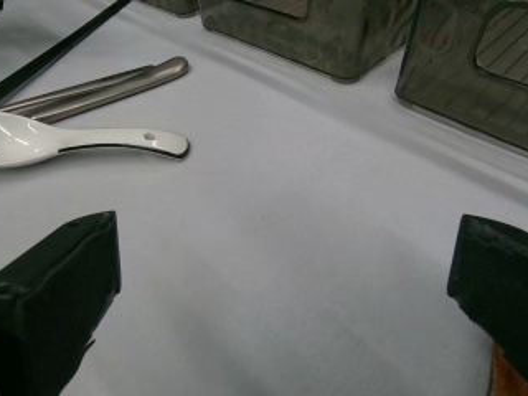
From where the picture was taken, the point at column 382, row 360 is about 12.1 centimetres away.
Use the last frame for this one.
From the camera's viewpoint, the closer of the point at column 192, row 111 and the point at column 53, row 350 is the point at column 53, row 350.
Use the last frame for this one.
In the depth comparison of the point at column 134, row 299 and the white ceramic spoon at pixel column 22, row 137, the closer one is the point at column 134, row 299.
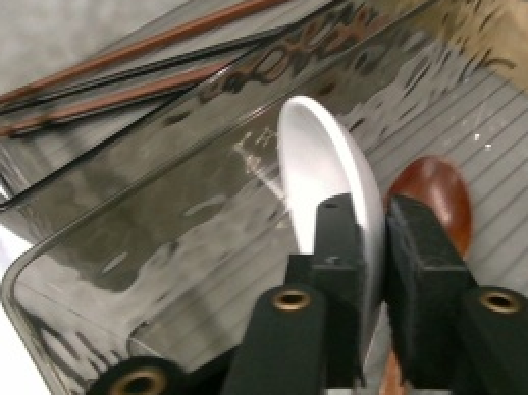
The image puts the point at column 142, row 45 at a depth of 28.7 centimetres.
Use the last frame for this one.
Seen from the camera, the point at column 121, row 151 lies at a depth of 16.2 centimetres.
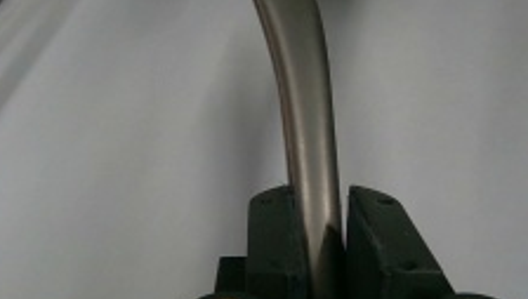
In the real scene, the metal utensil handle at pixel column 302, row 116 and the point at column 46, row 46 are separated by 14.3 centimetres, point to point.
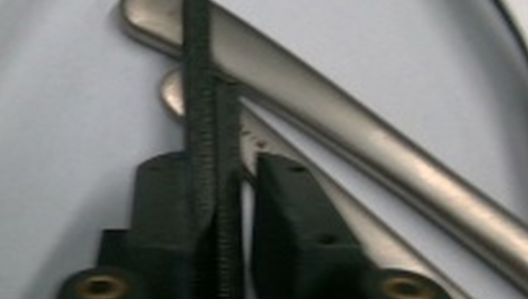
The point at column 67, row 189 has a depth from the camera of 10.9 centimetres.
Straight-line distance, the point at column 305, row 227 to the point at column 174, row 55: 6.5 centimetres.
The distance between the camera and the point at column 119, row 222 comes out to 10.8 centimetres.
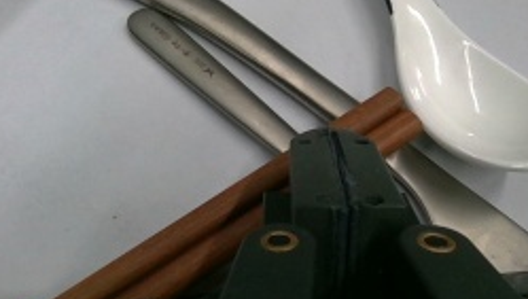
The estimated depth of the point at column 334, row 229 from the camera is 7.6 centimetres.
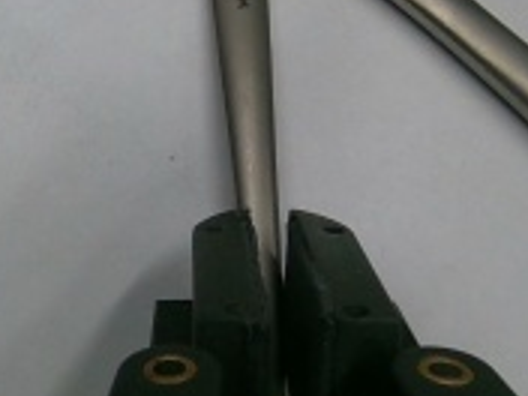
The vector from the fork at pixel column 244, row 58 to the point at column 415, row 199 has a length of 4.4 centimetres.
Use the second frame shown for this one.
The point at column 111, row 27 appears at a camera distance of 29.7 centimetres.
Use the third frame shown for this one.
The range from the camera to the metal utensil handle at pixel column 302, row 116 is 10.7 centimetres.
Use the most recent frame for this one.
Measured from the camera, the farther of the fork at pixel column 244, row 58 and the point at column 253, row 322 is the fork at pixel column 244, row 58.
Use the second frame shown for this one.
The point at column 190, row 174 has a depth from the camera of 16.5 centimetres.
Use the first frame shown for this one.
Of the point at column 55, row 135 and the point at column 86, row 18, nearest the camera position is the point at column 55, row 135.
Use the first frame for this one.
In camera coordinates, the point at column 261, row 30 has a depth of 24.7 centimetres.
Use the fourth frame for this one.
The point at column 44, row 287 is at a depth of 9.9 centimetres.
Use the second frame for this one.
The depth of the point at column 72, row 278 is 15.5 centimetres.
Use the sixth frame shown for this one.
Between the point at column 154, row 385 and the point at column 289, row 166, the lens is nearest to the point at column 154, row 385.
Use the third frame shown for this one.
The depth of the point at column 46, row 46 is 20.9 centimetres.
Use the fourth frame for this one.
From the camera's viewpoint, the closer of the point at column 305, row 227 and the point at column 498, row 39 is the point at column 305, row 227.
